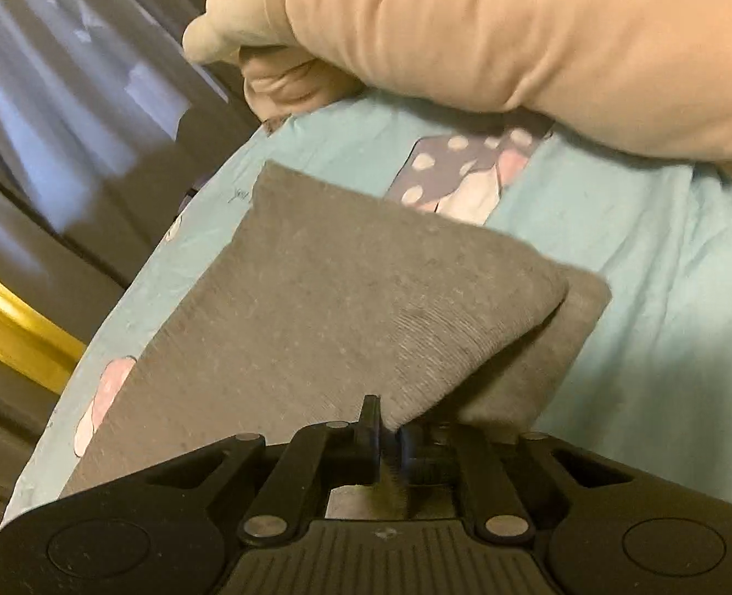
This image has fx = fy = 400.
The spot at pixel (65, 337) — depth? 107.8 cm, roughly.
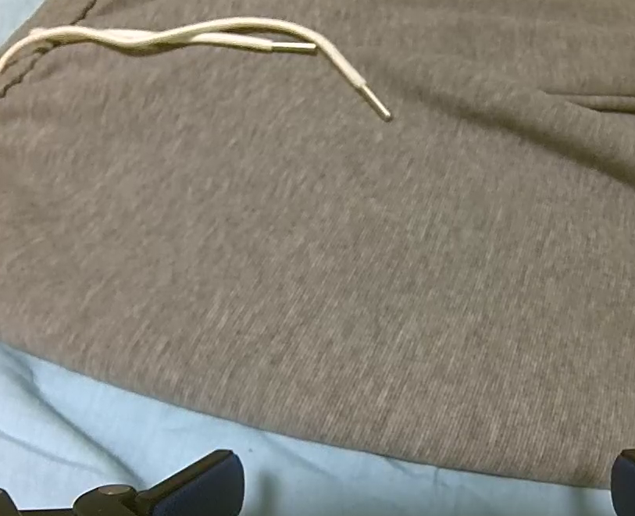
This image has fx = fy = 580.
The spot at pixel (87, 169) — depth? 25.4 cm, roughly.
